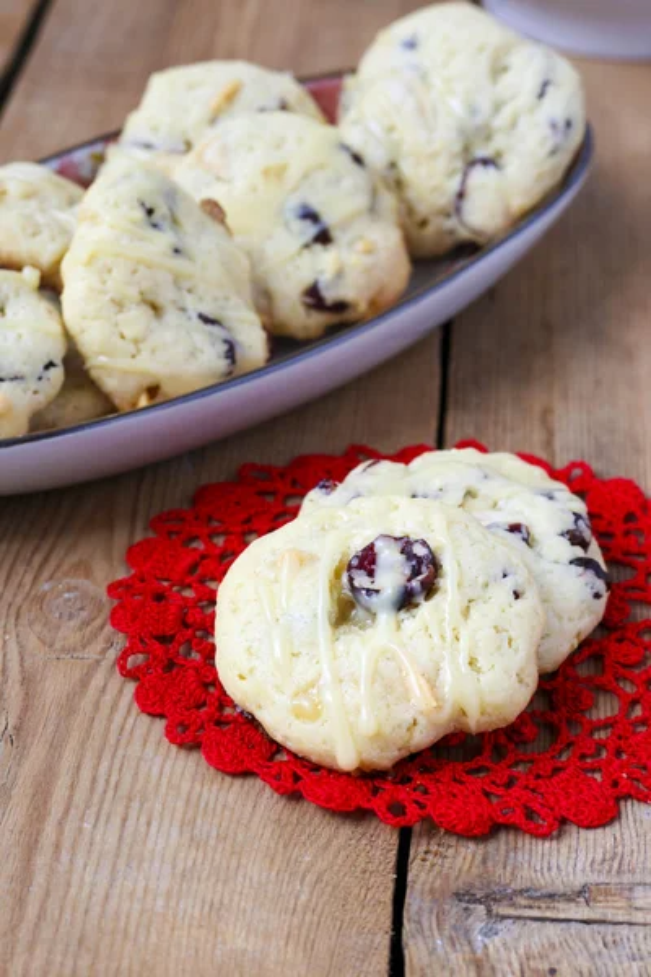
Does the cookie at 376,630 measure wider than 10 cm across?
nope
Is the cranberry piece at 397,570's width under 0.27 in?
nope
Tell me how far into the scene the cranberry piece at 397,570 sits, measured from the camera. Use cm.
33.6
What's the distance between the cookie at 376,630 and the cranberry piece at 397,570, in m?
0.012
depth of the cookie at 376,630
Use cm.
33.3
